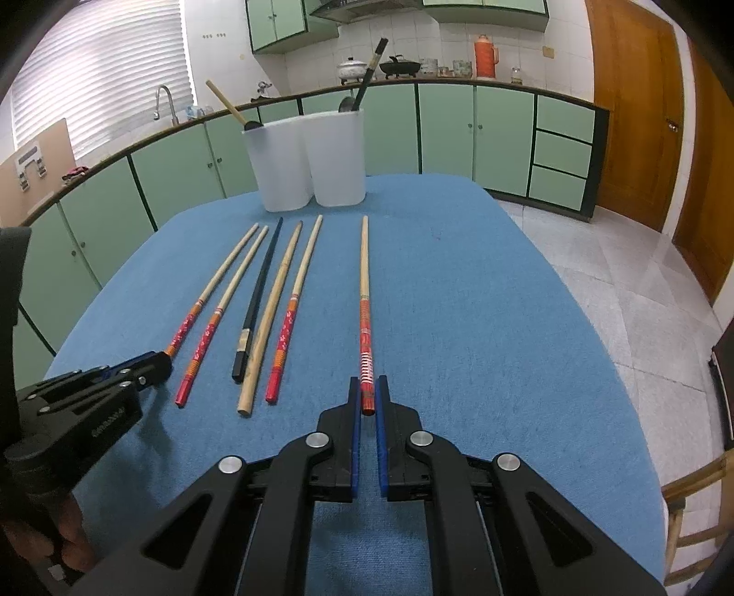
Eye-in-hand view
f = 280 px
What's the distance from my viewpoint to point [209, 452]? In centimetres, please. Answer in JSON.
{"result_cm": 12}
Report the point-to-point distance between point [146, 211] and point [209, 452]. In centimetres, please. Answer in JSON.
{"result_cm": 152}
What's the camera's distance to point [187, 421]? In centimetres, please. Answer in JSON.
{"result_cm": 14}
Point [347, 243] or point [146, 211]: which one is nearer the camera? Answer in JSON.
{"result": "point [347, 243]"}
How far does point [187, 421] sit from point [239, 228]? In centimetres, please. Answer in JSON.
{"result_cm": 27}
